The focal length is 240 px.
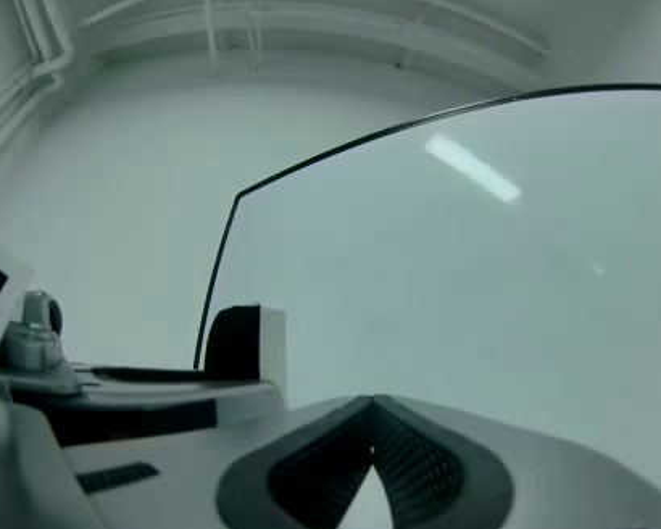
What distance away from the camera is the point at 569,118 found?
217 millimetres

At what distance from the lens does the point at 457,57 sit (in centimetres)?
136.4

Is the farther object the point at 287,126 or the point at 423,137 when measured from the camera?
the point at 287,126

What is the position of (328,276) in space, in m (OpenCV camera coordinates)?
(-0.004, 0.017, 0.338)

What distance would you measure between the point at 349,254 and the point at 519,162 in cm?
26.3

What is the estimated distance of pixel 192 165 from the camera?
3.513ft

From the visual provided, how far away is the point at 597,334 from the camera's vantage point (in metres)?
0.136

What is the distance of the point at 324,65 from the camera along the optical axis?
1.513 m

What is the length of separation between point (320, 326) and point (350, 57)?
2175 millimetres

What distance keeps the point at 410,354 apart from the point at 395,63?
2.319m

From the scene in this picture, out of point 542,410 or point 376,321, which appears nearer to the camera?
point 542,410

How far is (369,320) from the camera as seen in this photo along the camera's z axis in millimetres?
278

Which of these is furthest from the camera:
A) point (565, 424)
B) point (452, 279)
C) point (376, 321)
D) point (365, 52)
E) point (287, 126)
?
point (365, 52)

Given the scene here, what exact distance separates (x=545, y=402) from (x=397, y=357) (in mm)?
153

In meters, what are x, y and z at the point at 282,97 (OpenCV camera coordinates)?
(-0.311, -0.984, 1.307)

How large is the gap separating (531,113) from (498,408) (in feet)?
1.325

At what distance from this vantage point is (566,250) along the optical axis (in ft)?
0.587

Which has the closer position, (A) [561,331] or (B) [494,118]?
(A) [561,331]

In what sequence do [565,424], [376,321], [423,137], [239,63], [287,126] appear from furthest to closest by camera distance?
[239,63], [287,126], [423,137], [376,321], [565,424]

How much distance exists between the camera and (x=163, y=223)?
96.1 centimetres

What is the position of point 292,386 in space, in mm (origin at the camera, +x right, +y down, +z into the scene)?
(-53, 157, 300)

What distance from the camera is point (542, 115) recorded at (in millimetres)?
244

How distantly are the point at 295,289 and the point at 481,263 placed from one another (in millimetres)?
253
